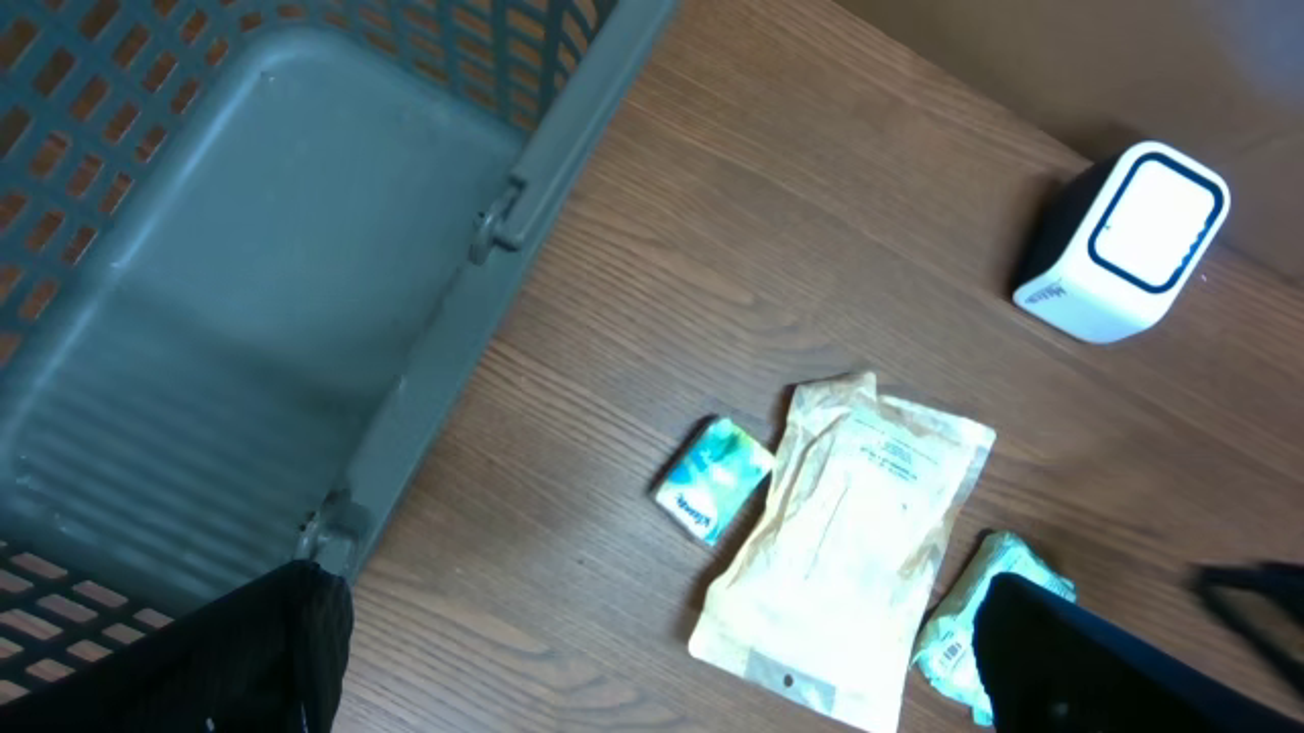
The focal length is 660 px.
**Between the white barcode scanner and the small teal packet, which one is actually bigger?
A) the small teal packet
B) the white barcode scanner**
B

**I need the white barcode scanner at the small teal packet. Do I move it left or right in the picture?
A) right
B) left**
B

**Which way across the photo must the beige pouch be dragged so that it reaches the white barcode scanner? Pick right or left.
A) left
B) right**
B

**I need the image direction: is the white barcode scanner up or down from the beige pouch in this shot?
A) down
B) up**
B

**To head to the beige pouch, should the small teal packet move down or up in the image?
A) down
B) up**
A

